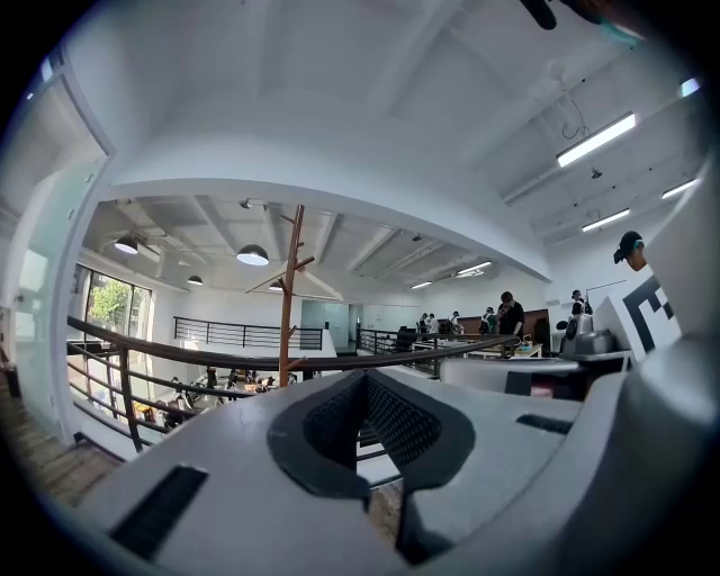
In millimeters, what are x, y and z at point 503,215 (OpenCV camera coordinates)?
(2702, -1371, 2579)

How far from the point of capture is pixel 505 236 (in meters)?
2.38

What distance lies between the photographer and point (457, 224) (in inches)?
71.93

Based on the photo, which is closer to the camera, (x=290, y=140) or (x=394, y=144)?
(x=290, y=140)

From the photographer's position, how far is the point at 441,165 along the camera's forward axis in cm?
208.7

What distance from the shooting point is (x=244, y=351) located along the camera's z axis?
5.67 metres

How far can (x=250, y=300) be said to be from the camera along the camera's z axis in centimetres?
617.9

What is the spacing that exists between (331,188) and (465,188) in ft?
7.09

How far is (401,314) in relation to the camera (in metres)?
7.80

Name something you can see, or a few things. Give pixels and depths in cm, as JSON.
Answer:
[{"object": "stand", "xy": [288, 298], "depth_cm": 67.3}]

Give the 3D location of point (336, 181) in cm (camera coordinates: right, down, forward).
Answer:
(-22.2, -91.2, 133.2)

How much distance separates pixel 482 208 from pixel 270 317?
743.8cm

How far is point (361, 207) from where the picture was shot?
4.797 feet

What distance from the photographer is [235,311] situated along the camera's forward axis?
5.88 meters

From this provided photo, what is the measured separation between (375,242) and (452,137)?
140.42 inches

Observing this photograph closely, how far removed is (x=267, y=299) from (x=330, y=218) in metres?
4.47

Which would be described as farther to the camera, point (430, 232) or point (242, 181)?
point (430, 232)

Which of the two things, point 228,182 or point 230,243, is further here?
point 230,243
